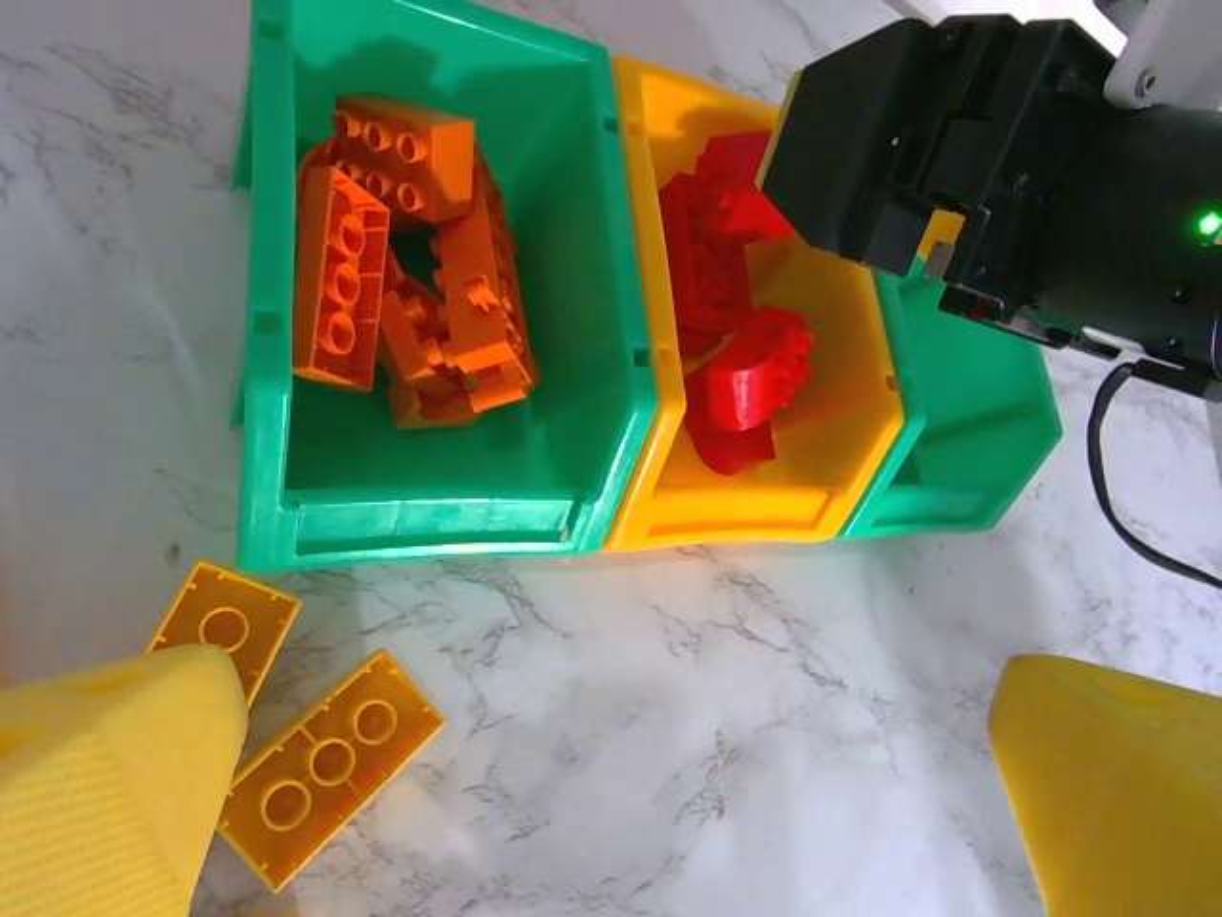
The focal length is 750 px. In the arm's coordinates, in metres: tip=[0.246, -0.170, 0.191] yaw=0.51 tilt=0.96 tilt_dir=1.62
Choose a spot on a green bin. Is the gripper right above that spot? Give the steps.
Green bin: at (319, 463)
Spot straight below the gripper: (336, 688)
Gap right in the picture ≈ -0.011 m
Gap up in the picture ≈ 0.075 m
Picture right, in the arm's axes = (cos(yaw), sin(yaw)) = (cos(0.51), sin(0.51)) = (0.873, 0.488)
Picture up, in the arm's axes = (-sin(yaw), cos(yaw)) = (-0.488, 0.873)
Move = gap right × picture right + gap up × picture up = -0.011 × (0.873, 0.488) + 0.075 × (-0.488, 0.873) = (-0.046, 0.060) m
New position = tip + move = (0.246, -0.170) + (-0.046, 0.060) = (0.200, -0.110) m
Length of the move = √((-0.046)² + 0.060²) = 0.076 m
Lined up (within 0.02 m)? 0.076 ≥ 0.02, so no
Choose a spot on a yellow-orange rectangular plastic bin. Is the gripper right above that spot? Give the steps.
Yellow-orange rectangular plastic bin: at (842, 425)
Spot straight below the gripper: (336, 688)
Gap right in the picture ≈ 0.186 m
Gap up in the picture ≈ 0.110 m
Picture right, in the arm's axes = (cos(yaw), sin(yaw)) = (cos(0.51), sin(0.51)) = (0.873, 0.488)
Picture up, in the arm's axes = (-sin(yaw), cos(yaw)) = (-0.488, 0.873)
Move = gap right × picture right + gap up × picture up = 0.186 × (0.873, 0.488) + 0.110 × (-0.488, 0.873) = (0.109, 0.187) m
New position = tip + move = (0.246, -0.170) + (0.109, 0.187) = (0.355, 0.017) m
Length of the move = √(0.109² + 0.187²) = 0.216 m
Lined up (within 0.02 m)? 0.216 ≥ 0.02, so no
